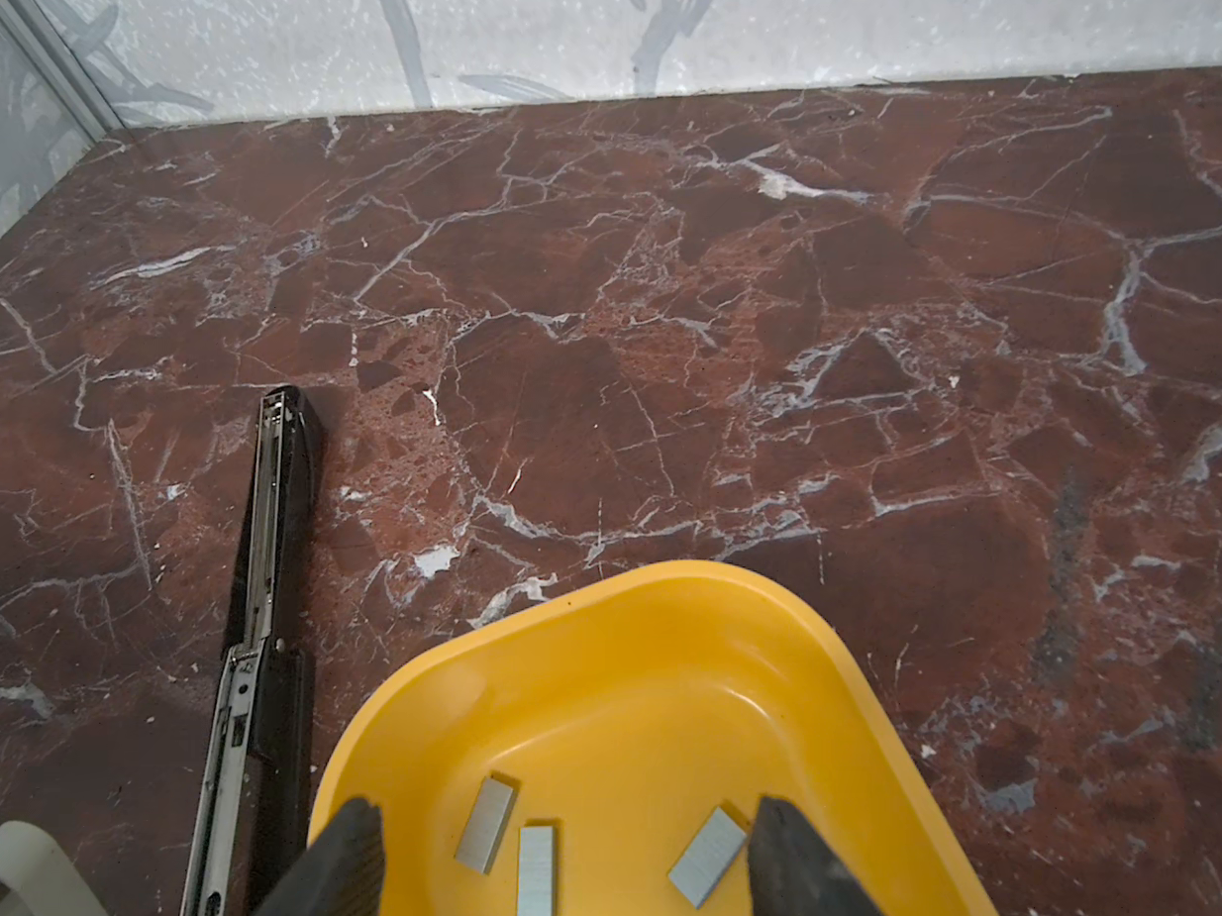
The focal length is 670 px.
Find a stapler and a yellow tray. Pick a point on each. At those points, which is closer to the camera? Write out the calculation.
Stapler: pixel (275, 588), depth ~ 30.0 cm
Yellow tray: pixel (661, 599), depth ~ 22.1 cm
Depths: 22.1 < 30.0
Answer: yellow tray
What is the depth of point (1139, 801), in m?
0.21
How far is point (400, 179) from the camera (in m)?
0.51
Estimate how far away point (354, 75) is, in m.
0.61
